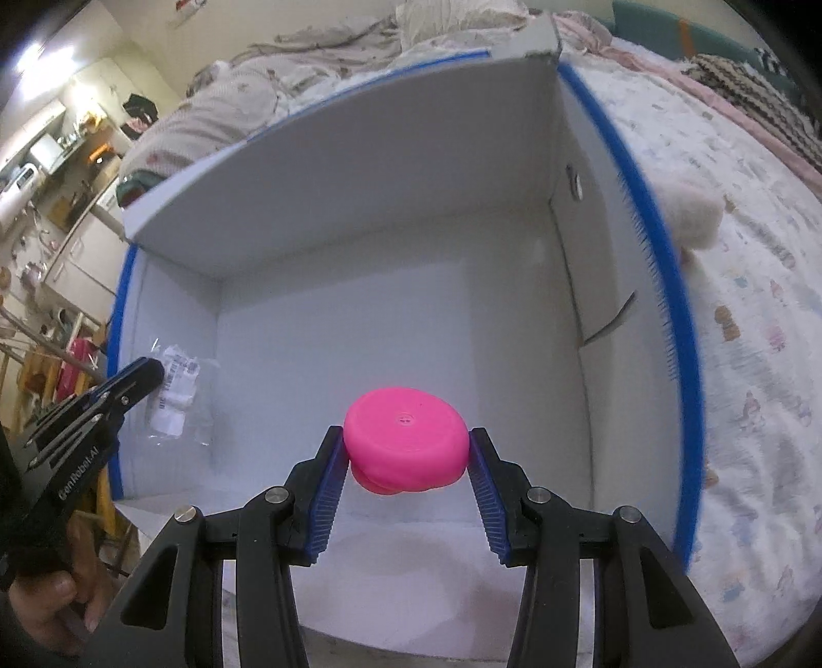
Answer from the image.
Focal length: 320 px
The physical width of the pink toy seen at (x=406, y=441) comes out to 0.04 meters.
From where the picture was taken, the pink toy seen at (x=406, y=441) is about 0.10 meters away.
